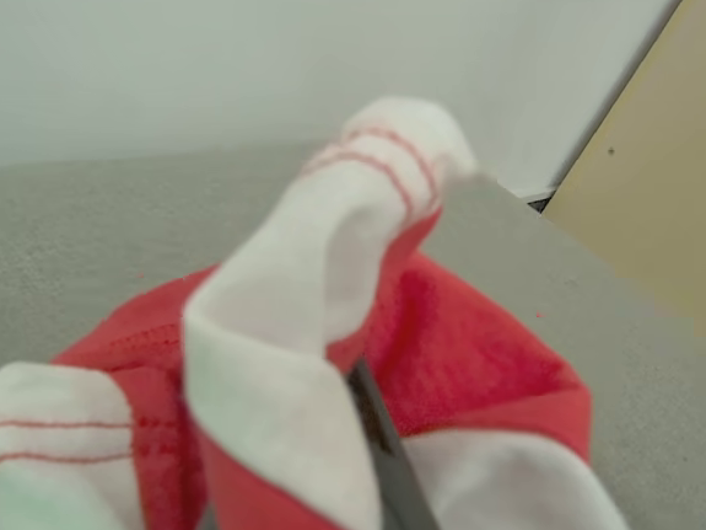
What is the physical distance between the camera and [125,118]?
543 mm

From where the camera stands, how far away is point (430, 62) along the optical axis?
0.82 m

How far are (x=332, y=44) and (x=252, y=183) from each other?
324mm

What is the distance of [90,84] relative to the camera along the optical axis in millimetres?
497

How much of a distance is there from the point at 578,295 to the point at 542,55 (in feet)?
2.19

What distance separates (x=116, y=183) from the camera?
1.175 feet

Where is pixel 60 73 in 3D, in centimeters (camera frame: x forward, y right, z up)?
(47.3, -23.8, 15.6)

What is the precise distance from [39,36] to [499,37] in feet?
2.16

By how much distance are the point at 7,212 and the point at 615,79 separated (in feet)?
4.05

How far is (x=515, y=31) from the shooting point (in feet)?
3.02

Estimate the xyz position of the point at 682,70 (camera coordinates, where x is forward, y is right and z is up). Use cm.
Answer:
(110.3, 57.2, 33.9)

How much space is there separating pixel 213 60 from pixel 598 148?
909 millimetres

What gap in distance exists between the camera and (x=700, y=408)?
417 millimetres

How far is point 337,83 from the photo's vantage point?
2.361 ft

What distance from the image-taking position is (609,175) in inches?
48.33

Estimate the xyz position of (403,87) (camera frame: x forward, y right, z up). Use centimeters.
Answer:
(81.7, 6.5, 23.6)

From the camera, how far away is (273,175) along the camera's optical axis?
436 millimetres
